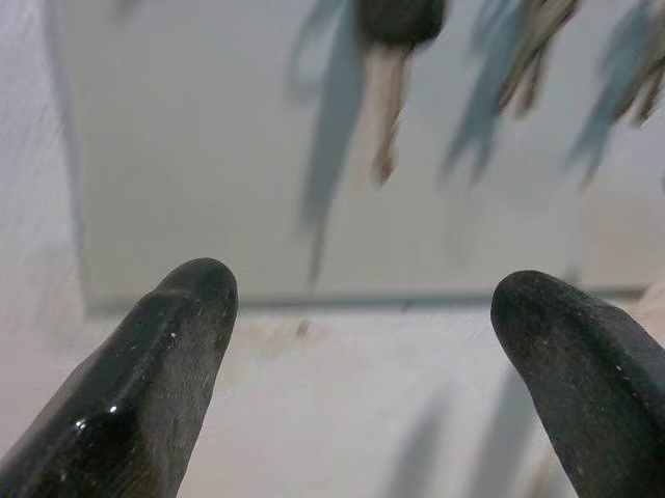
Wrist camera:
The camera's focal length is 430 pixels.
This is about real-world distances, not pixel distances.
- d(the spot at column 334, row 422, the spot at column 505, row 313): 165 mm
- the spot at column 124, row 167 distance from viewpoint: 155 mm
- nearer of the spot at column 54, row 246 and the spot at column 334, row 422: the spot at column 54, row 246
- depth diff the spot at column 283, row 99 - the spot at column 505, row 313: 58 mm
